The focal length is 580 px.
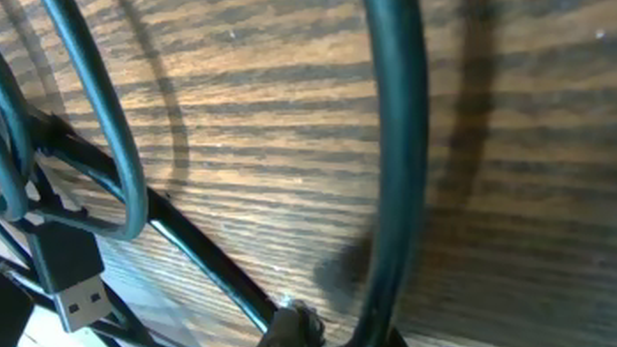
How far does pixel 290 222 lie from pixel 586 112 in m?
0.054

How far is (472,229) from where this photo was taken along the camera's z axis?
2.58 inches

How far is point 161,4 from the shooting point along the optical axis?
7.0cm

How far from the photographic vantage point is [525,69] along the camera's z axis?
4.6 centimetres

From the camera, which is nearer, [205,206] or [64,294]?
[205,206]

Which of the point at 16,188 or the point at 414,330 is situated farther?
the point at 16,188

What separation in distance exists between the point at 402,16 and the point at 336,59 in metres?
0.014

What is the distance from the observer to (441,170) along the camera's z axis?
62mm

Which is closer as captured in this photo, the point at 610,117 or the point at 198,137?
the point at 610,117

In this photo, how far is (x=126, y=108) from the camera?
3.86 inches

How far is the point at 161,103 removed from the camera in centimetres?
8.9

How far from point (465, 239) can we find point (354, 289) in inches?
1.27

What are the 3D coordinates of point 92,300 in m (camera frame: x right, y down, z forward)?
(-0.060, 0.035, 0.167)

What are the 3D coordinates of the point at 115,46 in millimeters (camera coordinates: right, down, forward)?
(-28, -19, 84)

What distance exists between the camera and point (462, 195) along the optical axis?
0.062 m

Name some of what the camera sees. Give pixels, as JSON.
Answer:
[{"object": "cables", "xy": [395, 73]}]

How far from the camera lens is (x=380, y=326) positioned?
0.078 meters
